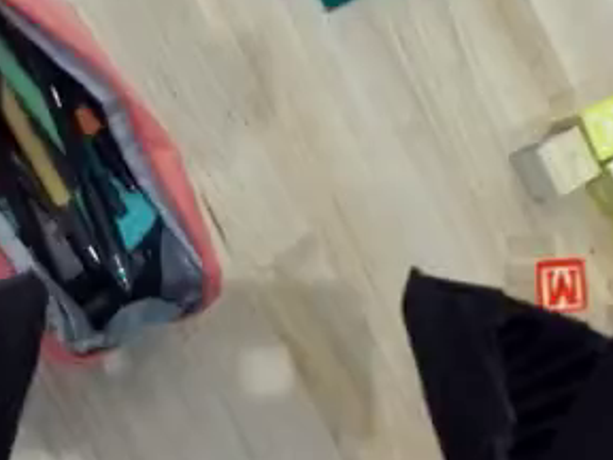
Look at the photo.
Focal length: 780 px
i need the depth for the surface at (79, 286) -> 37.4 cm
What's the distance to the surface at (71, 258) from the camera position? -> 37.4 cm
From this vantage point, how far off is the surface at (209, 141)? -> 42.1 cm
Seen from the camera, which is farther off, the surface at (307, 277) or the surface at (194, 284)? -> the surface at (307, 277)
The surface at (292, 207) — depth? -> 43.3 cm
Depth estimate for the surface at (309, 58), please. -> 43.9 cm
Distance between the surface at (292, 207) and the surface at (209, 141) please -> 5.8 cm
